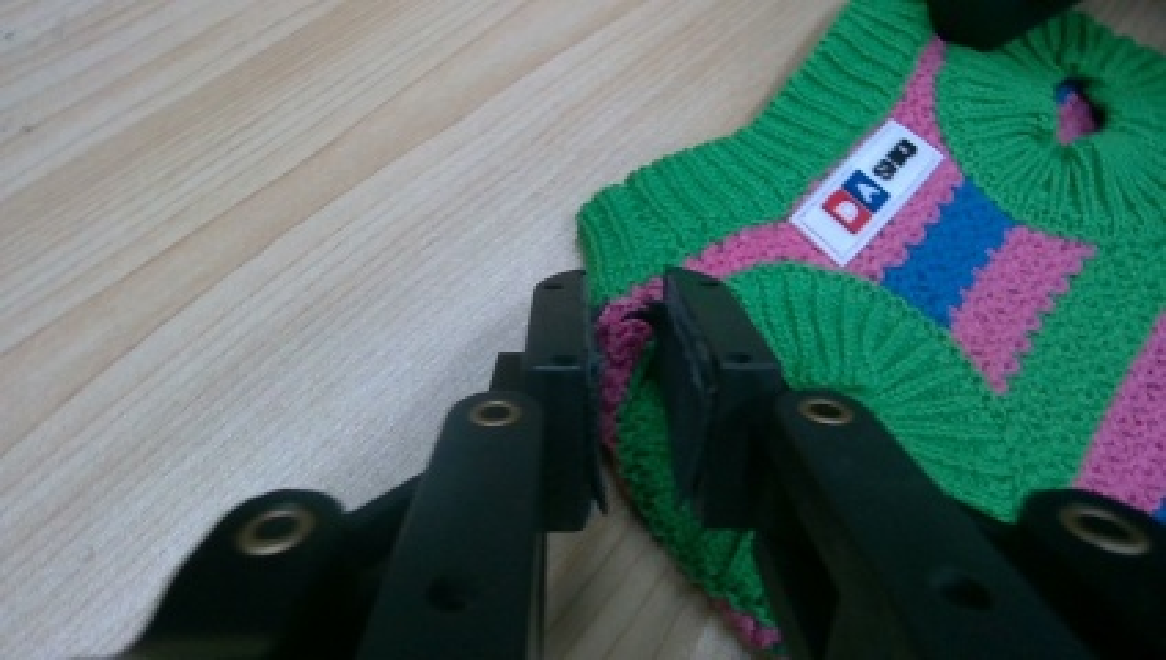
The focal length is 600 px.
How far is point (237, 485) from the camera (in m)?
0.101
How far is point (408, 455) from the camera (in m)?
0.105
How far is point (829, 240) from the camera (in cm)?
10.8
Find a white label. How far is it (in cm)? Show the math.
Location: (873, 185)
Opposite edges: (842, 163), (893, 214)
Size in pixels = sqrt((893 - 842)^2 + (214 - 163)^2) = 72 px
Real size ≈ 1.4 cm
Depth = focal length * real size / size in pixels = 600 * 1.4 / 72 = 11.7 cm
